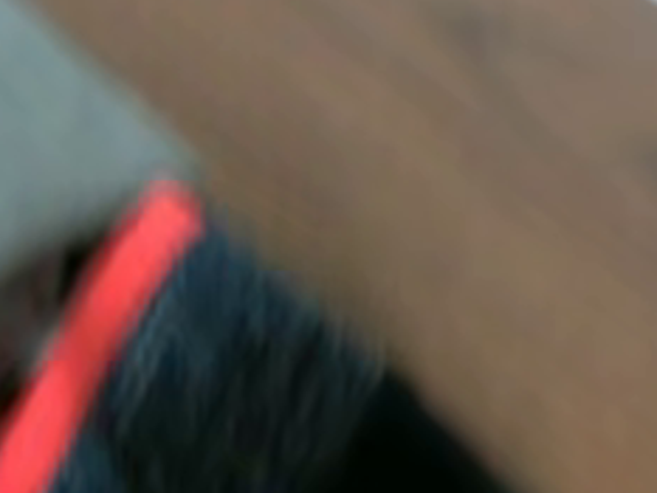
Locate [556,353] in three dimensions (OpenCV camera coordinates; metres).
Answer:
(0.064, 0.030, 0.256)

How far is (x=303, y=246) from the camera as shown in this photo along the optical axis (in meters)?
0.245

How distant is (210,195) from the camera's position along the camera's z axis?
0.243 metres

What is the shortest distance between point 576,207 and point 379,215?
73mm

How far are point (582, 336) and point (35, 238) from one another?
6.74 inches

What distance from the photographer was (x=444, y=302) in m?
0.251

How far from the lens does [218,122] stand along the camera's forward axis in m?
0.259

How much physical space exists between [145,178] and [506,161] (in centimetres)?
15.9

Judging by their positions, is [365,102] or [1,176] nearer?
[1,176]

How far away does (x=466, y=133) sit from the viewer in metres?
0.294

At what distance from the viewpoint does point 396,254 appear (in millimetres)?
254

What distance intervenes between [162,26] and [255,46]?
0.092 feet

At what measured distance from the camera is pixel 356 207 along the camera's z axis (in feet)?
0.851

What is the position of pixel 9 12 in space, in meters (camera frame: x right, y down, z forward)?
(-0.058, -0.042, 0.170)

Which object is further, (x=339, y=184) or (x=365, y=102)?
(x=365, y=102)

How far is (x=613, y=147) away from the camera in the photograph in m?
0.318

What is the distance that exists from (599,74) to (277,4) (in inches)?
4.85

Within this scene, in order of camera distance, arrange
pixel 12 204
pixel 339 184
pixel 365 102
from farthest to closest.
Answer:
pixel 365 102, pixel 339 184, pixel 12 204

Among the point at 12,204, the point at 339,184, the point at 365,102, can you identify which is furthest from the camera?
the point at 365,102

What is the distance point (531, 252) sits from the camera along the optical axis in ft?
0.901

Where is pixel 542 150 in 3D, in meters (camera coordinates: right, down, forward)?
(0.070, -0.031, 0.303)
